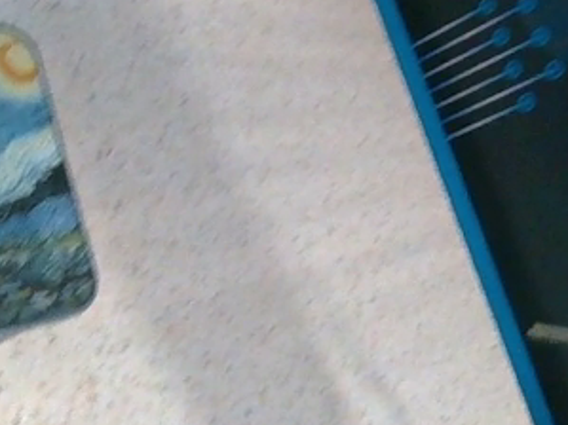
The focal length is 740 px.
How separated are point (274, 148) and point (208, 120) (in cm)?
6.4

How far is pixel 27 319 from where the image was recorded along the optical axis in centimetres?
29.0

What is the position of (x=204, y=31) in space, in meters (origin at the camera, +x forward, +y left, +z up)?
(0.540, 0.058, 0.133)

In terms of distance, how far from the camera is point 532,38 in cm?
71.8

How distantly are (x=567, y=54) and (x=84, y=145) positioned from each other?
488 millimetres

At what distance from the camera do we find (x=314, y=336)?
51.7 centimetres

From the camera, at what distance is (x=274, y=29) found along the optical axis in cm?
60.6

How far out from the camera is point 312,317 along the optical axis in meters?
0.523

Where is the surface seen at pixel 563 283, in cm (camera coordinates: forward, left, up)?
(72.6, -27.8, -7.1)

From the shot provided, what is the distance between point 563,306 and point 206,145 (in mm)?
424

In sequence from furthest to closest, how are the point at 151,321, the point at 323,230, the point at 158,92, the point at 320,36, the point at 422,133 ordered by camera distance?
the point at 422,133 > the point at 320,36 > the point at 323,230 > the point at 158,92 > the point at 151,321

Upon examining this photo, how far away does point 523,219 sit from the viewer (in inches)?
29.33

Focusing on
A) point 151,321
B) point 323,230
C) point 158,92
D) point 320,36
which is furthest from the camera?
point 320,36

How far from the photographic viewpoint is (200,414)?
1.402 feet

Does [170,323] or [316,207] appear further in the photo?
[316,207]

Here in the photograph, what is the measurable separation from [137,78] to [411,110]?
0.338 m

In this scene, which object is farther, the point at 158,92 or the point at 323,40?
the point at 323,40

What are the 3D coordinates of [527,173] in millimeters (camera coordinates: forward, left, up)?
(738, -248, 40)

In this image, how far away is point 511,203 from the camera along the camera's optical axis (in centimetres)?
75.2

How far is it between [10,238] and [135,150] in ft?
0.553

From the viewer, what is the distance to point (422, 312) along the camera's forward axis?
62.7 centimetres

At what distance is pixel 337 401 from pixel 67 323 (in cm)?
20.6

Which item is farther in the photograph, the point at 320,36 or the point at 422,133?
the point at 422,133
